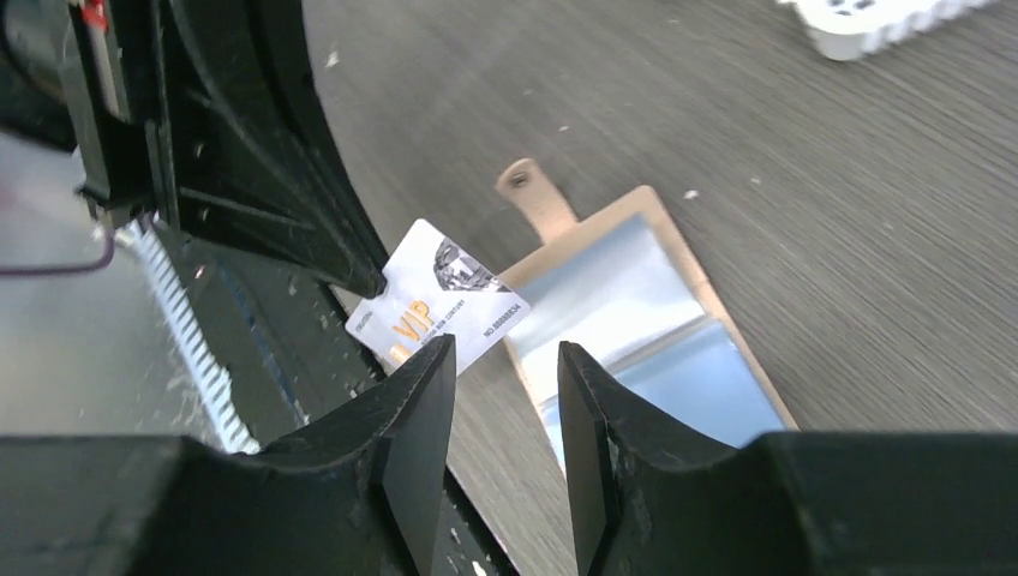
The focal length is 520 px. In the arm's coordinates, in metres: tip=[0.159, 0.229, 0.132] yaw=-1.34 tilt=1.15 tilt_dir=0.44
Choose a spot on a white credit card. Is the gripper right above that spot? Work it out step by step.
White credit card: pixel (447, 297)
Where the gripper would land: (607, 373)
Gap right in the image ≈ -0.039 m
Gap up in the image ≈ 0.025 m
Image right, in the arm's axes = (cos(yaw), sin(yaw)) = (cos(-1.34), sin(-1.34)) = (0.229, -0.973)
Image up, in the arm's axes = (-sin(yaw), cos(yaw)) = (0.973, 0.229)
Move = gap right * image right + gap up * image up = -0.039 * (0.229, -0.973) + 0.025 * (0.973, 0.229) = (0.015, 0.044) m
Goal = tip + move = (0.159, 0.229) + (0.015, 0.044) = (0.174, 0.273) m
Distance to move = sqrt(0.015^2 + 0.044^2) = 0.046 m
Lined up (within 0.02 m)? 0.046 >= 0.02, so no
